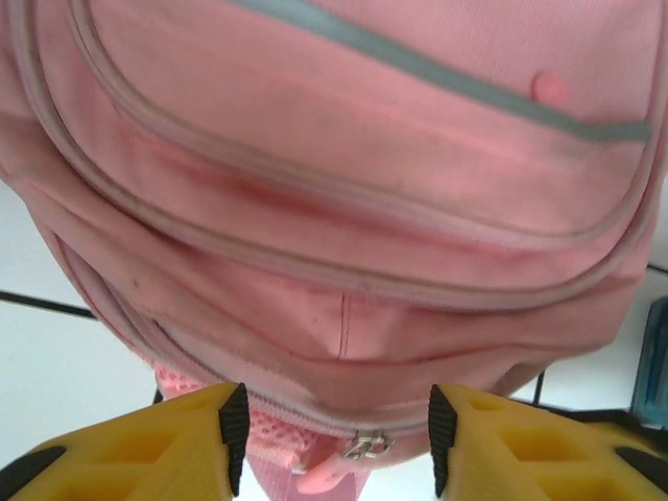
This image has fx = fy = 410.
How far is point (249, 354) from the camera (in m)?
0.126
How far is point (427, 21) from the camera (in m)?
0.153
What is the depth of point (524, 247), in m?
0.158
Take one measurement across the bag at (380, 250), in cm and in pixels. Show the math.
True size ≈ 23.4 cm
Edges: (52, 250), (647, 250)
Size in the image = 647 − 52 = 595 px
